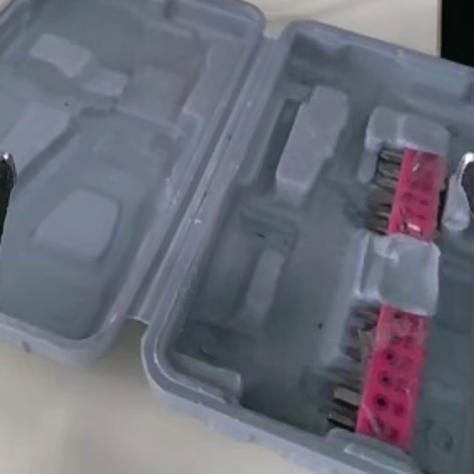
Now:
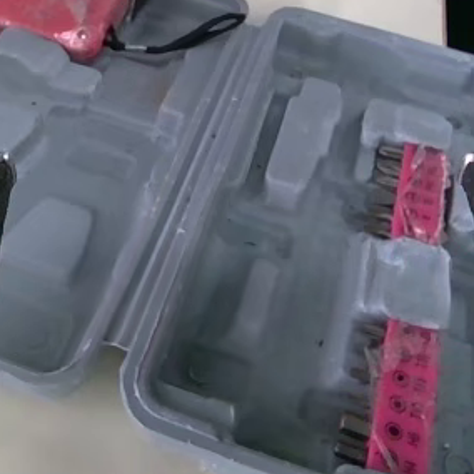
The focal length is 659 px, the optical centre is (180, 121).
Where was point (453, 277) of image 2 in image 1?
[442, 271]
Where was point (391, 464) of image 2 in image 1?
[377, 430]
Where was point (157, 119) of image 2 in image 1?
[179, 120]
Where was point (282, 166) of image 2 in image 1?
[291, 166]
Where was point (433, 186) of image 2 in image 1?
[429, 188]
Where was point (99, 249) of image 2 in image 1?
[125, 236]
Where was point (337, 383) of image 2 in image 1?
[334, 360]
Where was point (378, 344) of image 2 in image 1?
[370, 327]
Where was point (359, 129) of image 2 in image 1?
[363, 134]
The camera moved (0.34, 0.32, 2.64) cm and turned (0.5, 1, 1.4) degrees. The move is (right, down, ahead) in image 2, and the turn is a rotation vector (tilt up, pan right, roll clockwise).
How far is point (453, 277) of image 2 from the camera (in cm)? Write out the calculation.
Same point in image 1: (442, 271)
Lens distortion: small
With the camera's turn undone = (442, 271) rotated by (-0.5, -1, -1.4) degrees = (433, 270)
Parallax in x = 433 - 453 = -20 px
Pixels from centre = 433 - 180 = 253 px
Depth = (focal length * move right - pixels from centre * move ahead) / parallax = (659 * 0.34 - 253 * 2.64) / (-20) = (224.06 - 667.92) / (-20) = -443.86 / (-20) = 22.2 cm
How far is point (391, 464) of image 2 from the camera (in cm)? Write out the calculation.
Same point in image 1: (377, 430)
Lens distortion: too large to triangulate
Estimated depth: about 17.1 cm
